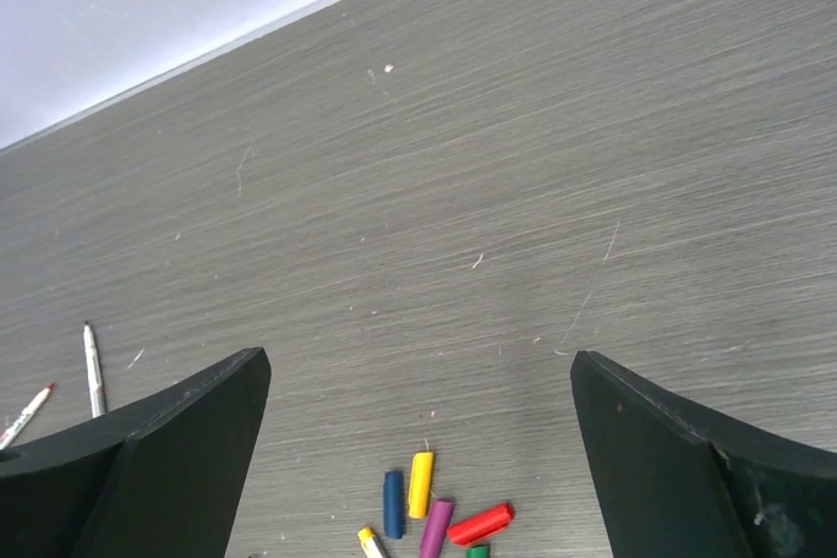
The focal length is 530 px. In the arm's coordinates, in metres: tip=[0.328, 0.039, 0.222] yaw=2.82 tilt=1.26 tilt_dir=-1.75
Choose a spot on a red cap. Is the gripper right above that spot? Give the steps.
Red cap: at (488, 523)
Going straight down, the gripper lands at: (556, 434)
Error right in the picture ≈ -0.043 m
Error up in the picture ≈ -0.051 m
Picture right, in the arm's axes = (cos(yaw), sin(yaw)) = (cos(2.82), sin(2.82)) = (-0.949, 0.316)
Picture up, in the arm's axes = (-sin(yaw), cos(yaw)) = (-0.316, -0.949)
Move = error right × picture right + error up × picture up = -0.043 × (-0.949, 0.316) + (-0.051) × (-0.316, -0.949) = (0.057, 0.035) m
Target = tip + move = (0.328, 0.039) + (0.057, 0.035) = (0.385, 0.074) m
Distance to move = √(0.057² + 0.035²) = 0.067 m
Lined up (within 0.02 m)? 0.067 ≥ 0.02, so no
